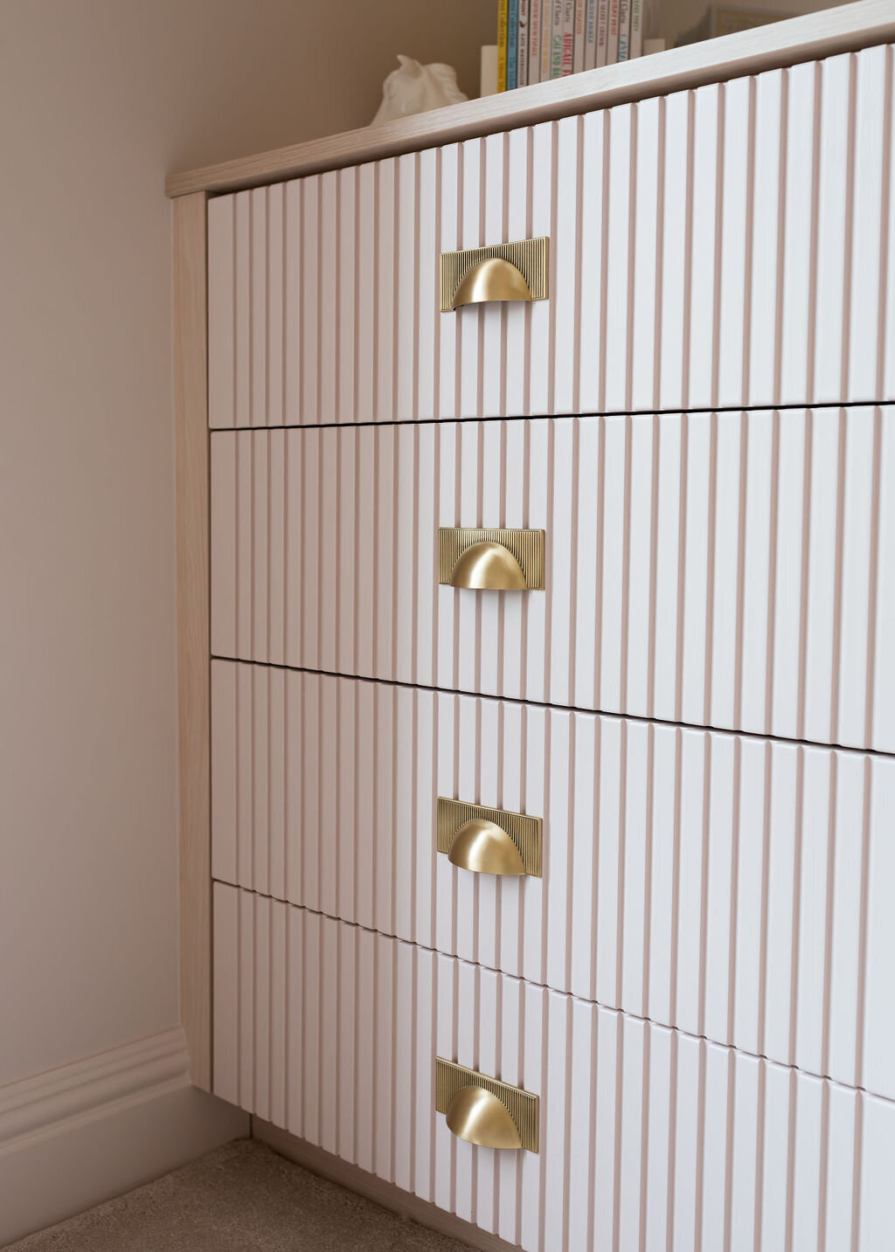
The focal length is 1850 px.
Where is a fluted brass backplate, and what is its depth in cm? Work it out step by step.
Position in the image: (493, 278)
Edges: (440, 285), (547, 263)
Size in pixels = √((547 − 440)² + (285 − 263)²) = 109 px
True size ≈ 8.3 cm
Depth = focal length × true size ÷ size in pixels = 1850 × 8.3 ÷ 109 = 140.9 cm
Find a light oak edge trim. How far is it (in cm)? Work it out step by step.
Position in the image: (191, 630)
Edges: (185, 198), (204, 1087)
Size in pixels = √((204 − 185)² + (1087 − 198)²) = 889 px
True size ≈ 81.9 cm
Depth = focal length × true size ÷ size in pixels = 1850 × 81.9 ÷ 889 = 170.4 cm
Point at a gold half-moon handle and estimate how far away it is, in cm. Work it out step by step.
Position in the image: (484, 849)
Edges: (454, 836), (524, 864)
Size in pixels = √((524 − 454)² + (864 − 836)²) = 75 px
True size ≈ 5.9 cm
Depth = focal length × true size ÷ size in pixels = 1850 × 5.9 ÷ 75 = 145.5 cm
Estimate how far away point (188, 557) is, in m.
1.70
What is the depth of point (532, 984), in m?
1.44
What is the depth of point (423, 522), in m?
1.48
